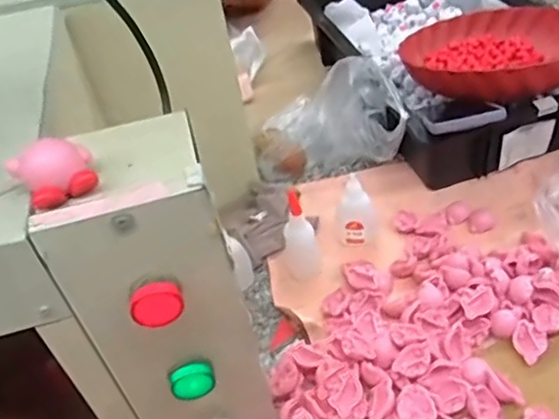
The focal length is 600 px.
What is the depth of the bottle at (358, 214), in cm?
62.9
